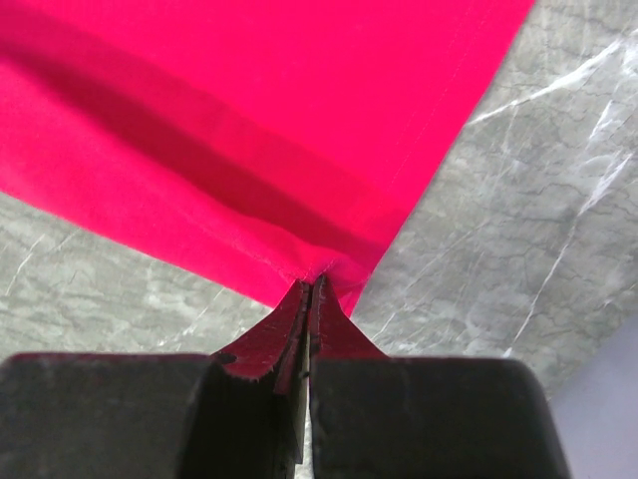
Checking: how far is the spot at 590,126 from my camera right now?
16.6 cm

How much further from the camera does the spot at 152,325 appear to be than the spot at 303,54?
6.0 cm

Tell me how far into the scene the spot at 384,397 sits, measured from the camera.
3.2 cm

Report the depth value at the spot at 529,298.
19.9 cm

